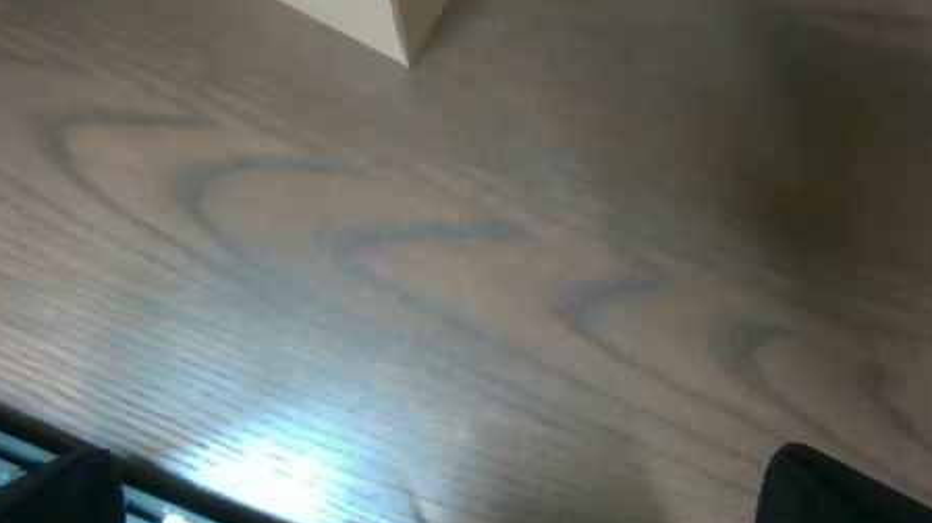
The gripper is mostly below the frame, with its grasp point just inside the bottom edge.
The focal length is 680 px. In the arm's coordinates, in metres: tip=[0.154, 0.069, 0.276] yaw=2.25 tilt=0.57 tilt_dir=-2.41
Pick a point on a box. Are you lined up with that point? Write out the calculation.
Box: at (385, 13)
Spot straight below the gripper: (455, 387)
Error right in the picture ≈ -0.034 m
Error up in the picture ≈ 0.190 m
Picture right, in the arm's axes = (cos(yaw), sin(yaw)) = (cos(2.25), sin(2.25)) = (-0.628, 0.778)
Picture up, in the arm's axes = (-sin(yaw), cos(yaw)) = (-0.778, -0.628)
Move = error right × picture right + error up × picture up = -0.034 × (-0.628, 0.778) + 0.190 × (-0.778, -0.628) = (-0.126, -0.146) m
New position = tip + move = (0.154, 0.069) + (-0.126, -0.146) = (0.028, -0.077) m
Length of the move = √((-0.126)² + (-0.146)²) = 0.193 m
Lined up (within 0.02 m)? 0.193 ≥ 0.02, so no
